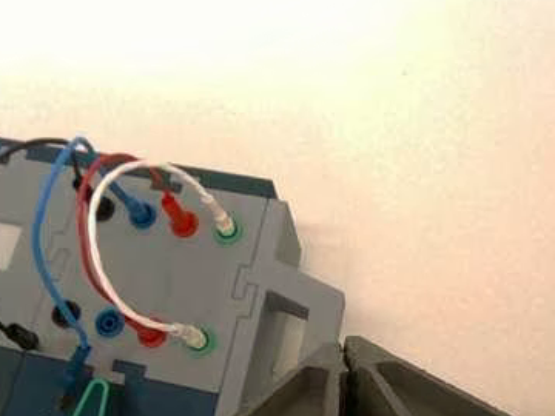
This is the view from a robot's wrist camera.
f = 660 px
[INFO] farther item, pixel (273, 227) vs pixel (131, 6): Pixel (131, 6).
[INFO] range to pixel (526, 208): 401 mm.
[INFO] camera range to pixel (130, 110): 467 mm.
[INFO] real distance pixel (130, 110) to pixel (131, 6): 90 mm.
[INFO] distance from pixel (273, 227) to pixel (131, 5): 264 mm.
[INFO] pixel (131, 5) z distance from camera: 505 mm.
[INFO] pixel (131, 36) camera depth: 493 mm.
